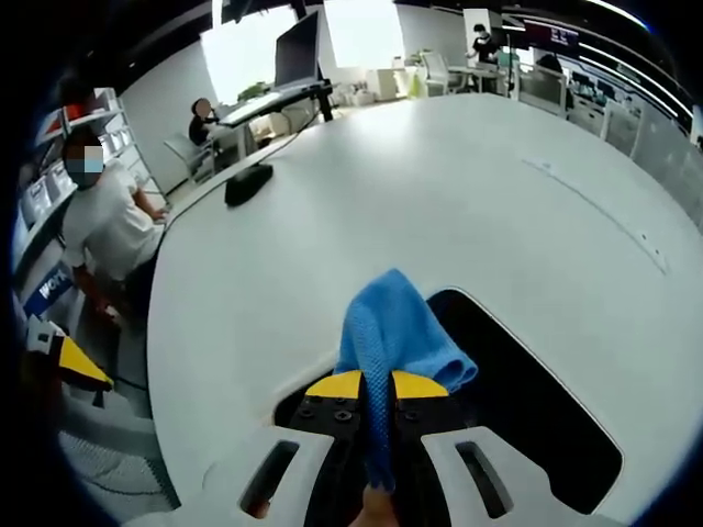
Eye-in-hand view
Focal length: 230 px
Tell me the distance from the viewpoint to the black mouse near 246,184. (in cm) 30.2 centimetres
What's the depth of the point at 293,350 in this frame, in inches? 5.9 inches
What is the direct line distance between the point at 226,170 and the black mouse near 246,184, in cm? 21.5 centimetres
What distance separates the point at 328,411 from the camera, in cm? 7.4 centimetres
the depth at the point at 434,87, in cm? 249.8 centimetres
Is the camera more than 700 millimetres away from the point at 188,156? yes
